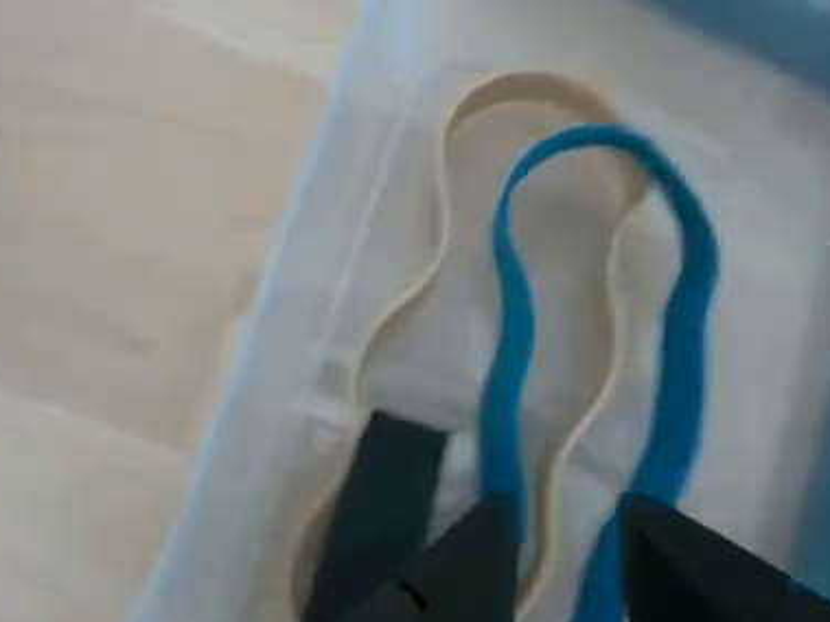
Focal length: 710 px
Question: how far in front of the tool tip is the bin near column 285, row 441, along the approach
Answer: The bin near column 285, row 441: 2.1 inches.

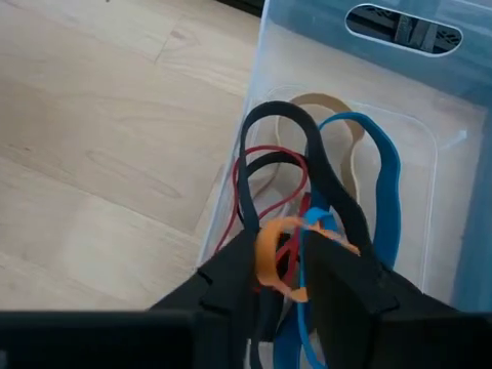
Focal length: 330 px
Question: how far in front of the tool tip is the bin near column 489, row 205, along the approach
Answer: The bin near column 489, row 205: 3.4 inches.

